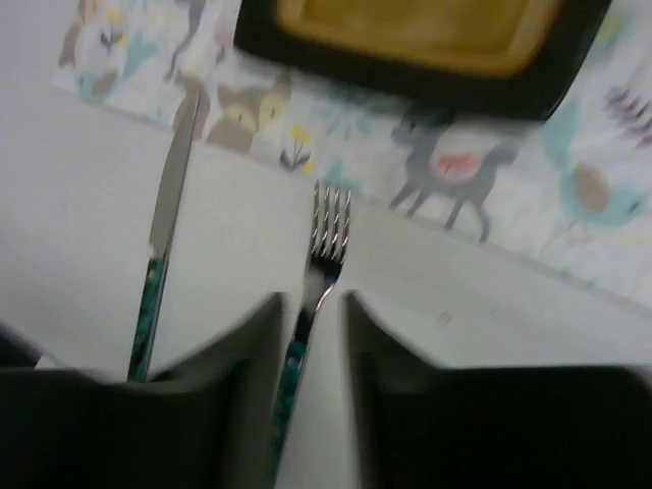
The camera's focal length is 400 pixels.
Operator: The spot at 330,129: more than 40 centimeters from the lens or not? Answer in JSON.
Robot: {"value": false}
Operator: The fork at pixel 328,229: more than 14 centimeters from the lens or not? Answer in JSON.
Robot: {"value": true}
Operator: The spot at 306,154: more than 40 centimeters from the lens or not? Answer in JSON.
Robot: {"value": false}
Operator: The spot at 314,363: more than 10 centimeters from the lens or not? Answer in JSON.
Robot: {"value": true}
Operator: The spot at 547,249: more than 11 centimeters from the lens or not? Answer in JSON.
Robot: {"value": true}
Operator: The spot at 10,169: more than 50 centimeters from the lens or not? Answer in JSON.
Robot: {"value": false}
